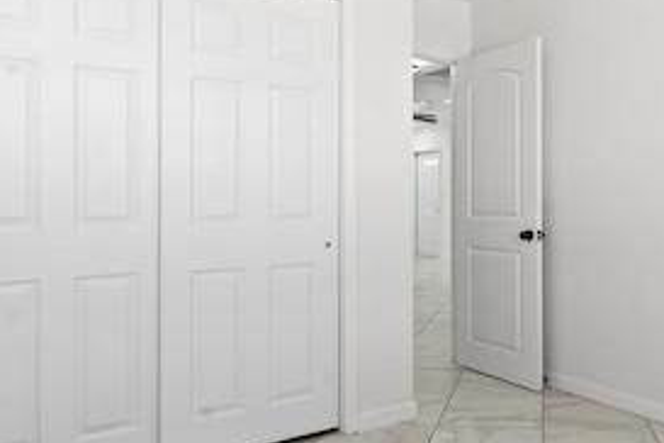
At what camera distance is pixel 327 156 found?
9.84 feet

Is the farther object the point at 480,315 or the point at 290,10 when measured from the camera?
the point at 480,315

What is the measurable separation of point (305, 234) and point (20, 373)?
1.19m

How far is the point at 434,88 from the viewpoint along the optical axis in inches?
333

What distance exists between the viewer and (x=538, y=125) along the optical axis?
136 inches

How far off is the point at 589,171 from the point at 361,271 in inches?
56.3

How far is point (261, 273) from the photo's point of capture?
9.49 ft

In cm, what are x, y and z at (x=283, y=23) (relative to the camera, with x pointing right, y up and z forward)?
(-18, 89, 292)

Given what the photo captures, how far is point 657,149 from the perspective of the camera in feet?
9.49

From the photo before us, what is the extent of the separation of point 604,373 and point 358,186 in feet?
5.64

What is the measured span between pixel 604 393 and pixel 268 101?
2.34 metres

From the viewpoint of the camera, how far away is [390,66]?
10.2 feet

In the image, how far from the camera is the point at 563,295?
350cm

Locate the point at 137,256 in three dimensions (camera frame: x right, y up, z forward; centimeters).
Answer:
(-73, -14, 270)

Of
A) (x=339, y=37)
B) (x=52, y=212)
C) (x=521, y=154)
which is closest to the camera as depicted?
(x=52, y=212)

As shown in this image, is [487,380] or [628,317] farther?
[487,380]

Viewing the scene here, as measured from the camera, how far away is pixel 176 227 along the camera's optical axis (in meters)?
2.74

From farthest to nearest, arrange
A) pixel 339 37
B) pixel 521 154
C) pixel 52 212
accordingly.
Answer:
pixel 521 154, pixel 339 37, pixel 52 212

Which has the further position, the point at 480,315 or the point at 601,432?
the point at 480,315

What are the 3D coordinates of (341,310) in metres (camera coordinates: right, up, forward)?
(0.08, -0.43, 3.03)

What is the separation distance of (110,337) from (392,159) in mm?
1457

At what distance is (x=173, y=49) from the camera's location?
274 cm

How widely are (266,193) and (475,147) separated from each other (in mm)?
1651
